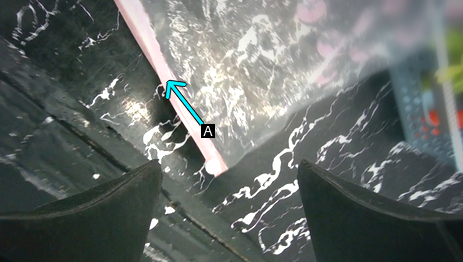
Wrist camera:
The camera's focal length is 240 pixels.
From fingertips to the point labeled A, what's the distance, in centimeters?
11.5 cm away.
